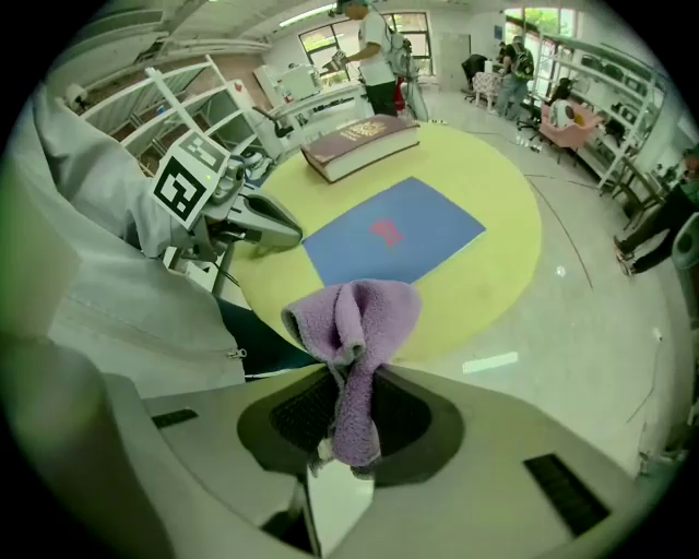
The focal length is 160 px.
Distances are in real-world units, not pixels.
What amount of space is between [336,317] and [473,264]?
7.06 inches

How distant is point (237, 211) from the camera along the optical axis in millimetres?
173

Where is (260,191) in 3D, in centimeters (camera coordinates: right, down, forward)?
(-13.7, -13.4, 20.6)

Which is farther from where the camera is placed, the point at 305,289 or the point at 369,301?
the point at 305,289

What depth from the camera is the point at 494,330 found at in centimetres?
15.3

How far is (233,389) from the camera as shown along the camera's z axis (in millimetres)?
54

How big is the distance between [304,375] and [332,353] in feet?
0.069

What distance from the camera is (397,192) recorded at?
25.3cm

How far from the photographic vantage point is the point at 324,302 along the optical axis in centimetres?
11.0

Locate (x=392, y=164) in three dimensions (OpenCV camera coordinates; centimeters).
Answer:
(8.0, -24.2, 29.0)

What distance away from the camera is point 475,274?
0.172 meters

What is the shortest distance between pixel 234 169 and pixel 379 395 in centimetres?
27.3

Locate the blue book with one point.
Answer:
[392, 235]

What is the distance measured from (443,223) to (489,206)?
0.298 ft

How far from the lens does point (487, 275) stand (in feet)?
0.548

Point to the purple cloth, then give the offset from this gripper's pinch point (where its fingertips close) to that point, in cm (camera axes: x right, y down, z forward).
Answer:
(353, 339), offset (0.7, -2.1, -1.5)

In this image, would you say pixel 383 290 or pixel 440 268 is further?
pixel 440 268

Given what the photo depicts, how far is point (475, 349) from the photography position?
0.156 m

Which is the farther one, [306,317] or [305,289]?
[305,289]
